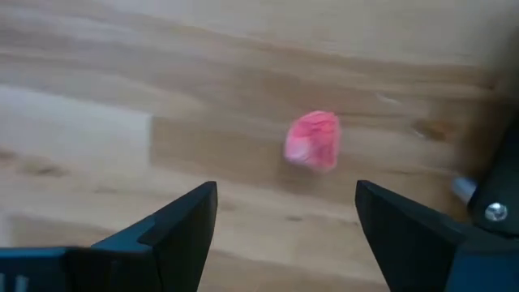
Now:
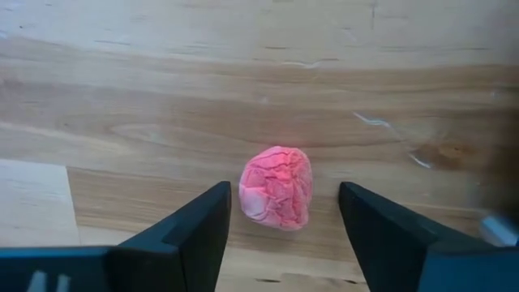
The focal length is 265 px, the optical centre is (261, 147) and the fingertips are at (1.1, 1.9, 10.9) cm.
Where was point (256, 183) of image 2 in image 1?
[304, 134]
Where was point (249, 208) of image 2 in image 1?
[296, 152]
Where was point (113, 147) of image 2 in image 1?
[192, 102]
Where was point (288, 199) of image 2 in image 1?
[326, 146]
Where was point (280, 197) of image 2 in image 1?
[321, 144]
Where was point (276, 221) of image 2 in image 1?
[315, 162]
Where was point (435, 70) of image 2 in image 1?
[435, 67]
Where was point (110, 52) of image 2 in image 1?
[202, 29]
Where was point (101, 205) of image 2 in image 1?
[175, 148]
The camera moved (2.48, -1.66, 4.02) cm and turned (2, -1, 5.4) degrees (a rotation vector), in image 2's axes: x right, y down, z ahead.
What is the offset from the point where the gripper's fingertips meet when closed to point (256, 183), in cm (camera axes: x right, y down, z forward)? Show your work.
Match in image 1: (304, 134)
Lens distortion: small
Without the rotation = (304, 134) rotated by (-2, 1, -5.4) degrees = (308, 139)
Disparity in x = 308 - 256 = 52 px
Pixels from centre = 308 - 261 = 47 px
Depth = (focal length * move right - pixels from centre * move ahead) / disparity = (265 * 2.48 - 47 * 4.02) / 52 = (657.2 - 188.94) / 52 = 468.26 / 52 = 9.0 cm
Right of the camera = (x - centre x) * depth / focal length = (256 - 261) * 9.0 / 265 = -0.2 cm
Down from the camera = (y - centre y) * depth / focal length = (183 - 147) * 9.0 / 265 = 1.2 cm
From the fingertips = (right, down, depth) - fingertips = (-0.2, 1.2, 9.0) - (1.1, 1.9, 10.9) = (-1.3, -0.7, -1.9) cm
Between the fingers? maybe
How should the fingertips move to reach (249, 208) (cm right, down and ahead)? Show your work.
Match in image 1: (296, 152)
Lens distortion: small
Without the rotation = (296, 152) rotated by (-2, 1, -5.4) degrees = (302, 158)
Disparity in x = 302 - 249 = 53 px
Pixels from centre = 302 - 261 = 41 px
Depth = (focal length * move right - pixels from centre * move ahead) / disparity = (265 * 2.48 - 41 * 4.02) / 53 = (657.2 - 164.82) / 53 = 492.38 / 53 = 9.3 cm
Right of the camera = (x - centre x) * depth / focal length = (249 - 261) * 9.3 / 265 = -0.4 cm
Down from the camera = (y - centre y) * depth / focal length = (208 - 147) * 9.3 / 265 = 2.1 cm
From the fingertips = (right, down, depth) - fingertips = (-0.4, 2.1, 9.3) - (1.1, 1.9, 10.9) = (-1.5, 0.2, -1.6) cm
Between the fingers? yes
